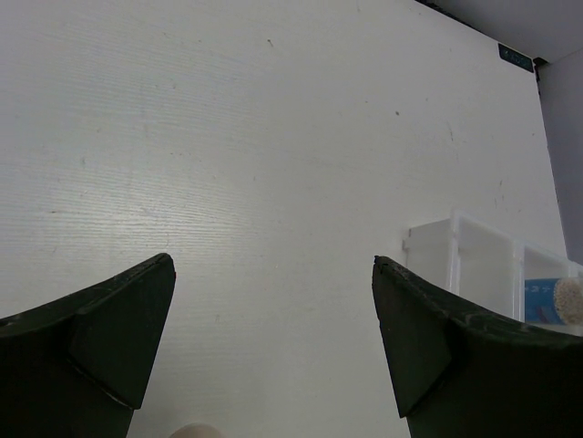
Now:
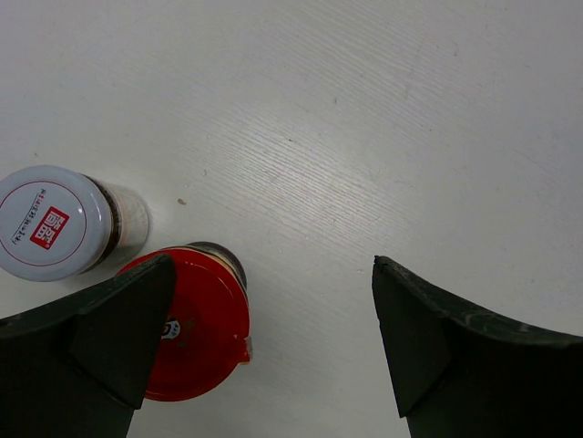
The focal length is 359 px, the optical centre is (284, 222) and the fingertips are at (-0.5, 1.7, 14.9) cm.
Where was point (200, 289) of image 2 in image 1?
out of view
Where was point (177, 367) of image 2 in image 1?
out of view
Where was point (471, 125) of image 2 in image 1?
[212, 138]
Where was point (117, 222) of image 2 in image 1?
out of view
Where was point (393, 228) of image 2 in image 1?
[184, 246]
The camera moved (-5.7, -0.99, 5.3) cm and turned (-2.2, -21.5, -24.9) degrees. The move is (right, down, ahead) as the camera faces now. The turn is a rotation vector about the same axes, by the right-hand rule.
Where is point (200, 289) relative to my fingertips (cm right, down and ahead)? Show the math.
In image 1: out of view, so can't triangulate
Estimated depth ≈ 15.2 cm
Right of the camera = (x − centre x) × depth ÷ focal length = (200 − 284) × 15.2 ÷ 359 = -3.6 cm
Down from the camera = (y − centre y) × depth ÷ focal length = (289 − 222) × 15.2 ÷ 359 = 2.8 cm
From the fingertips = (right, down, depth) − fingertips = (-3.6, 2.8, 15.2) − (-0.5, 1.7, 14.9) = (-3.1, 1.1, 0.3) cm
Between the fingers? maybe
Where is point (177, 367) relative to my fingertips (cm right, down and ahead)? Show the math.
In image 1: out of view, so can't triangulate
Estimated depth ≈ 15.1 cm
Right of the camera = (x − centre x) × depth ÷ focal length = (177 − 284) × 15.1 ÷ 359 = -4.5 cm
Down from the camera = (y − centre y) × depth ÷ focal length = (367 − 222) × 15.1 ÷ 359 = 6.1 cm
From the fingertips = (right, down, depth) − fingertips = (-4.5, 6.1, 15.1) − (-0.5, 1.7, 14.9) = (-4.0, 4.4, 0.2) cm
Between the fingers? no
